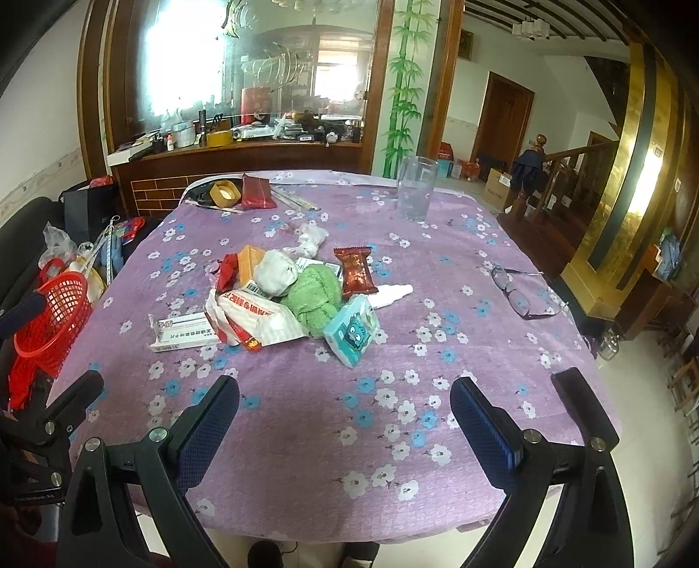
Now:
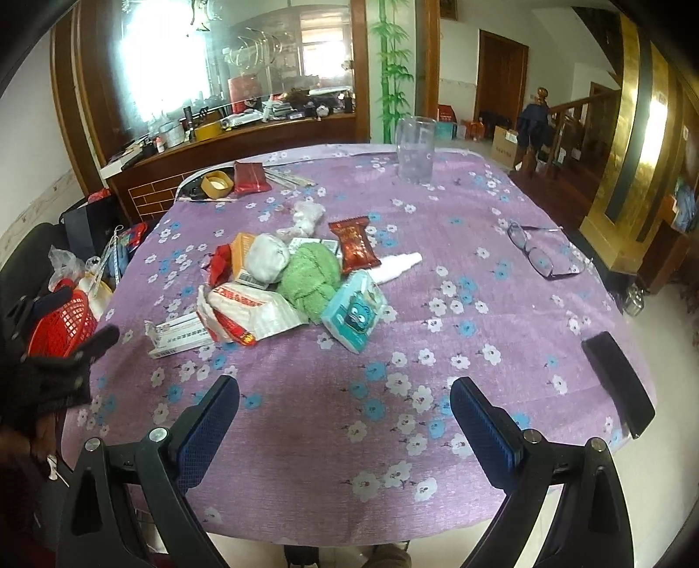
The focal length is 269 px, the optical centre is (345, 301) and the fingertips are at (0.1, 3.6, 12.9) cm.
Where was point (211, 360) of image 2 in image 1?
[213, 360]
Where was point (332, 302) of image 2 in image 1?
[335, 320]
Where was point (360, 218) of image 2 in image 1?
[363, 248]
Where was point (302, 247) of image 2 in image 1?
[310, 267]
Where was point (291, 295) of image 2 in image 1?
[296, 309]
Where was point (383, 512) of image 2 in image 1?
[369, 509]
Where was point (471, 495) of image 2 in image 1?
[448, 498]
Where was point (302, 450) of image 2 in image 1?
[297, 450]
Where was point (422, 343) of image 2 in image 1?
[408, 364]
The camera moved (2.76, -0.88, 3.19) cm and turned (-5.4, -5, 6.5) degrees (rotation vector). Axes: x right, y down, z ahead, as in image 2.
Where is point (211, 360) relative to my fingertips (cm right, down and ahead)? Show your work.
Same point in image 1: (213, 360)
Lens distortion: large, but it has little effect on this depth
With the camera's turn undone = (213, 360) rotated by (5.4, 5, -6.5) degrees = (249, 345)
Shift in x = 249 - 211 = 38 px
Pixels from centre = 249 - 345 = -96 px
Depth = (focal length × move right - pixels from centre × move ahead) / shift = (269 × 2.76 - (-96) × 3.19) / 38 = (742.44 - (-306.24)) / 38 = 1048.68 / 38 = 27.6 cm
Right of the camera ≈ -15.3 cm
Down from the camera ≈ 6.7 cm
Offset = (right, down, depth) - fingertips = (-15.3, 6.7, 27.6) - (0.1, 3.6, 12.9) = (-15.4, 3.1, 14.7) cm
Between the fingers? no
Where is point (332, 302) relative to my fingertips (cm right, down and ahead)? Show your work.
Same point in image 1: (335, 320)
Lens distortion: small
With the camera's turn undone = (335, 320) rotated by (5.4, 5, -6.5) degrees = (359, 294)
Shift in x = 359 - 332 = 27 px
Pixels from centre = 359 - 345 = 14 px
Depth = (focal length × move right - pixels from centre × move ahead) / shift = (269 × 2.76 - 14 × 3.19) / 27 = (742.44 - 44.66) / 27 = 697.78 / 27 = 25.8 cm
Right of the camera = (x - centre x) × depth / focal length = (332 - 345) × 25.8 / 269 = -1.2 cm
Down from the camera = (y - centre y) × depth / focal length = (302 - 301) × 25.8 / 269 = 0.1 cm
Offset = (right, down, depth) - fingertips = (-1.2, 0.1, 25.8) - (0.1, 3.6, 12.9) = (-1.3, -3.5, 12.9) cm
Between the fingers? no
